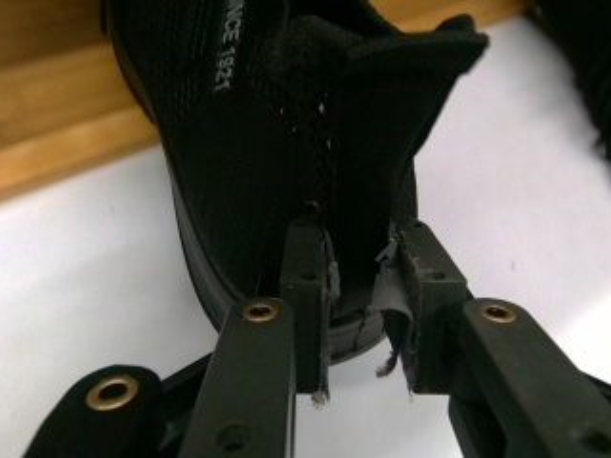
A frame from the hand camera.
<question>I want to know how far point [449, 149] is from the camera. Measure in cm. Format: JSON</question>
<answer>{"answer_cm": 23}</answer>
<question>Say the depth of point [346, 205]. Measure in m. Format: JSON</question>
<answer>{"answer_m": 0.09}</answer>
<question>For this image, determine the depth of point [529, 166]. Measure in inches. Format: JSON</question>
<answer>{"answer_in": 9}</answer>
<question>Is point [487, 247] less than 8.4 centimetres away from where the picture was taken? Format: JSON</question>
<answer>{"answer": false}</answer>
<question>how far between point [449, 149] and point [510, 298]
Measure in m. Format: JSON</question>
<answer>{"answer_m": 0.09}</answer>
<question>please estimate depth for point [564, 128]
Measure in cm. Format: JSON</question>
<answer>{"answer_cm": 24}</answer>
